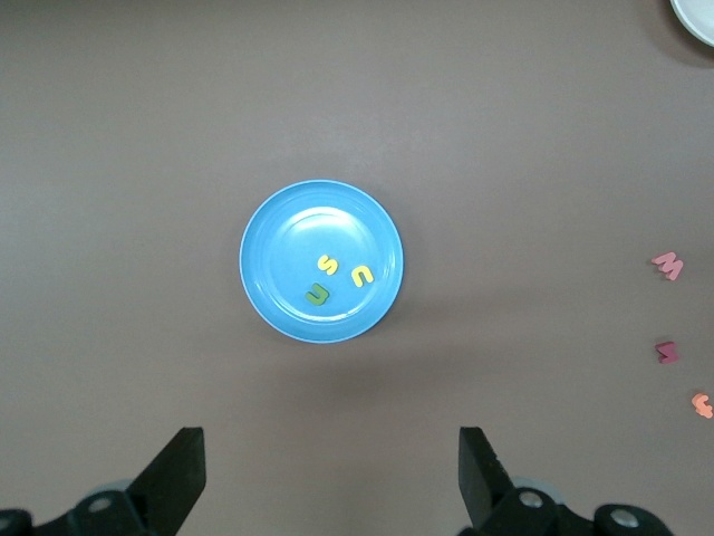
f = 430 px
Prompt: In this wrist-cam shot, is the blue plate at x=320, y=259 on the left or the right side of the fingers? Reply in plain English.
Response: Should be left.

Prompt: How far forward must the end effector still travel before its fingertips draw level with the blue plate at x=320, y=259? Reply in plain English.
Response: About 379 millimeters, forward only.

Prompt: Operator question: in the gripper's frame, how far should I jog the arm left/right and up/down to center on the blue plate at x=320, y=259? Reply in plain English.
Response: It's 40 millimeters left and 46 millimeters up in the gripper's frame.

